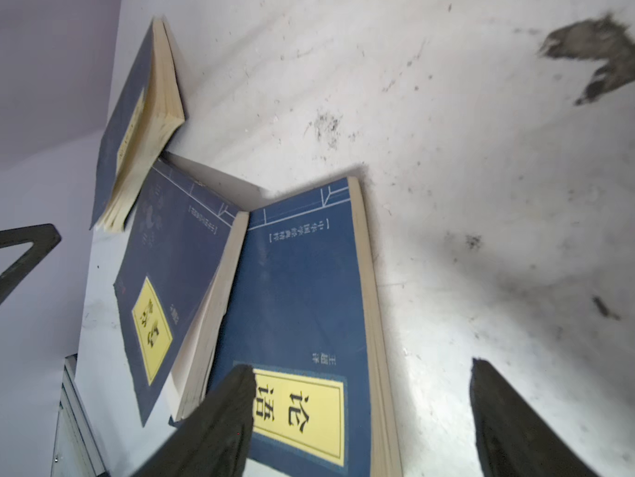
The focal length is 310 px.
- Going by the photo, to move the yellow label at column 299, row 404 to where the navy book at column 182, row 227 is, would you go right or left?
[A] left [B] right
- A
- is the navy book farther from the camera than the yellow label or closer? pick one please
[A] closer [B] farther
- B
